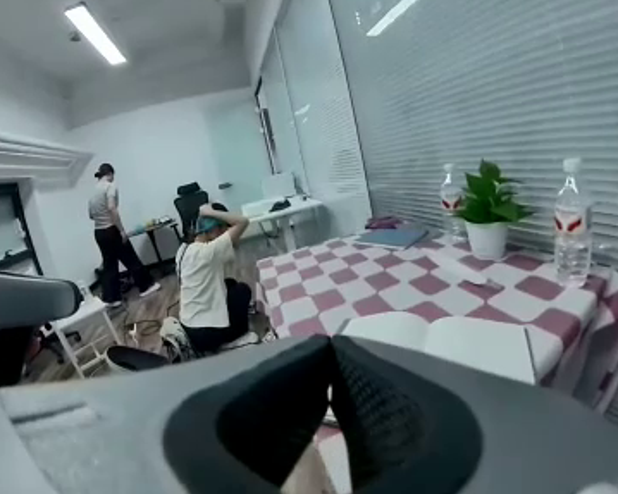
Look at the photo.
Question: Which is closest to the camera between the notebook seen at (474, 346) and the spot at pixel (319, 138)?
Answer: Going with the notebook seen at (474, 346).

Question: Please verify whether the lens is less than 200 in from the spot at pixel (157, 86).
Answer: Yes.

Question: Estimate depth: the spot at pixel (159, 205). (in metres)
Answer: The camera is 3.747 m from the spot at pixel (159, 205).

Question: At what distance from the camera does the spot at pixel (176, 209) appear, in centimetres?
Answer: About 375.6 cm.

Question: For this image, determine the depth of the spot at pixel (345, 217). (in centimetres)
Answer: Somewhere near 166.3 cm.

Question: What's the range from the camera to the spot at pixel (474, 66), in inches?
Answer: That's 19.3 in.

